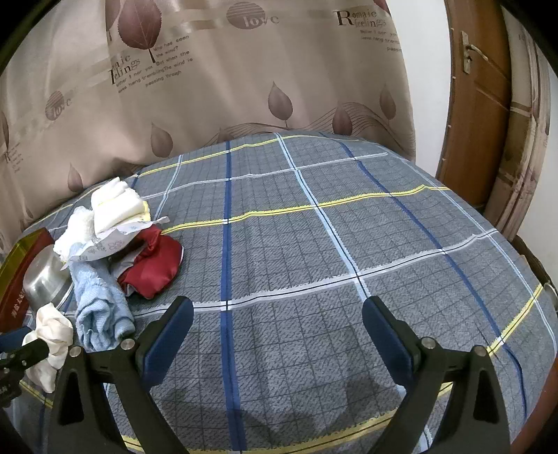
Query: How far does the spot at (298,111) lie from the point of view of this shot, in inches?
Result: Approximately 16.8in.
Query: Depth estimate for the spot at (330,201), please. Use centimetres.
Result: About 25.0cm from the camera.
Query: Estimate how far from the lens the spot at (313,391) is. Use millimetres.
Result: 100mm from the camera.
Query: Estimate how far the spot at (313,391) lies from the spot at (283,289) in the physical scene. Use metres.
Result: My estimate is 0.080m.
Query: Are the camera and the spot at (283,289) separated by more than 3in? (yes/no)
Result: Yes
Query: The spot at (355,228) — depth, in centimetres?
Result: About 20.9cm.
